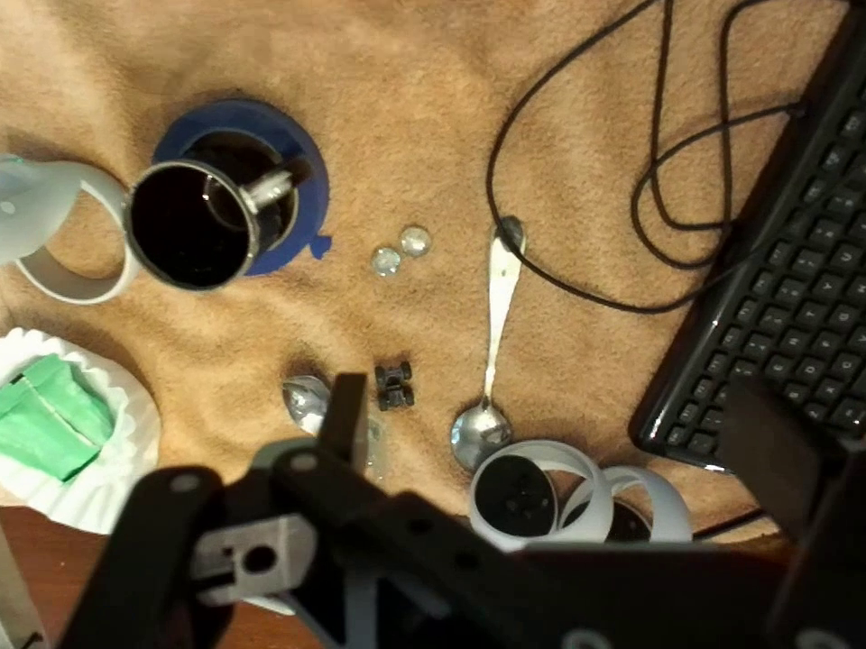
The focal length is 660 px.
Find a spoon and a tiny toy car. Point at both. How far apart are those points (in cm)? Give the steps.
Spoon: at (501, 278), depth ≈ 42.7 cm
Tiny toy car: at (395, 384), depth ≈ 46.4 cm
Difference in the image plane ≈ 10.0 cm
Depth difference = 46.4 − 42.7 = 3.7 cm
Distance = √(difference in the image plane² + depth difference²) = √(10.0² + 3.7²) = 10.7 cm
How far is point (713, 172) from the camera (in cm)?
38.6
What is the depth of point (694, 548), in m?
0.10
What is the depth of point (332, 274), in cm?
44.2
